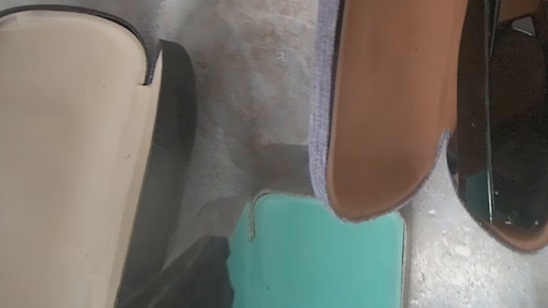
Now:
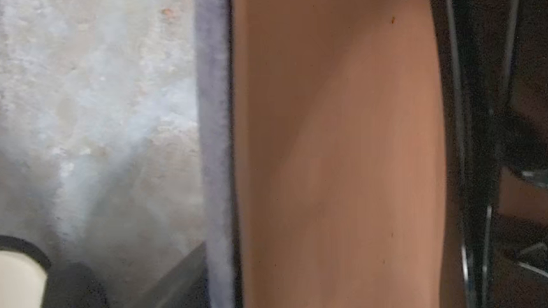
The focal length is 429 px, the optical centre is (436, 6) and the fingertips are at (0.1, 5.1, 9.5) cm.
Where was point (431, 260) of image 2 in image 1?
[447, 60]
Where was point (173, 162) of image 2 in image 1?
out of view
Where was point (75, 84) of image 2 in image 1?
out of view
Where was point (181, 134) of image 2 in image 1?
out of view
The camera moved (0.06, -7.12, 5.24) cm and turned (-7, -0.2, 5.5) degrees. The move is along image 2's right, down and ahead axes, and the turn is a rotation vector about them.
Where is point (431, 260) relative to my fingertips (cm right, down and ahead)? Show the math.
In image 1: (447, 60)
Lens distortion: small
Without the rotation = (447, 60) rotated by (7, 0.2, -5.5) degrees = (451, 6)
Shift in y = 6 − 260 = -254 px
Pixels from centre = 6 − 6 = 0 px
Depth = (focal length × move down − pixels from centre × move ahead) / shift = (429 × (-7.12) − 0 × 5.24) / (-254) = (-3054.48 − 0) / (-254) = -3054.48 / (-254) = 12.0 cm
Right of the camera ≈ -0.1 cm
Down from the camera ≈ 6.6 cm
From the fingertips = (right, down, depth) − fingertips = (-0.1, 6.6, 12.0) − (0.1, 5.1, 9.5) = (-0.2, 1.5, 2.5) cm
If I closed now, would that point be between the fingertips? no
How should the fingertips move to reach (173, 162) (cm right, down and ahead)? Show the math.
In image 1: out of view, so can't triangulate
Estimated depth ≈ 13.7 cm
Right of the camera ≈ -8.4 cm
Down from the camera ≈ 4.6 cm
From the fingertips = (right, down, depth) − fingertips = (-8.4, 4.6, 13.7) − (0.1, 5.1, 9.5) = (-8.5, -0.5, 4.2) cm
If I closed now, would that point be between the fingertips? no
